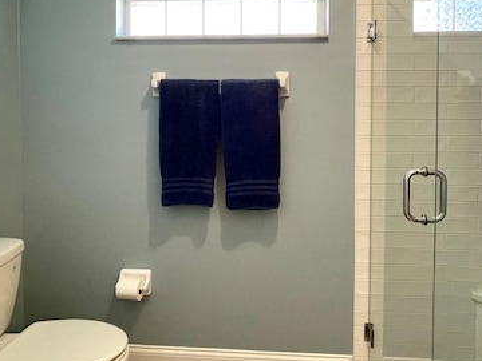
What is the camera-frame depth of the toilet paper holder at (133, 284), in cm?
166.7
